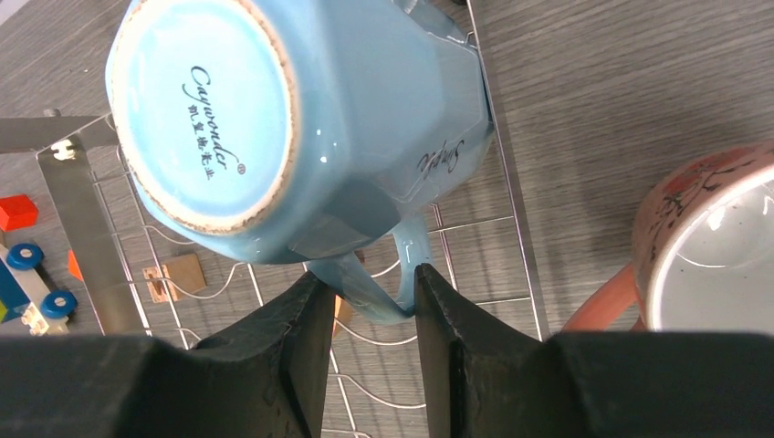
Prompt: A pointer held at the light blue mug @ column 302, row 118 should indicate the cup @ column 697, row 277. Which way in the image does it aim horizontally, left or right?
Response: right

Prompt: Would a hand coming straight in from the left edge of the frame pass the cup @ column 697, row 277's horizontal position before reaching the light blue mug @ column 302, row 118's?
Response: no

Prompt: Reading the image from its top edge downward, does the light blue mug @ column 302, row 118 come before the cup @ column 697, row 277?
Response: yes

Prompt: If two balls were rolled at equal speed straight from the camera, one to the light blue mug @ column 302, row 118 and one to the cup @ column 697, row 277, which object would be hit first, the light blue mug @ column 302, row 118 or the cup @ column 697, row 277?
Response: the light blue mug

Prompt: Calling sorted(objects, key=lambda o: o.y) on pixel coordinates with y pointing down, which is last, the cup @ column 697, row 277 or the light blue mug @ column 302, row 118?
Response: the cup

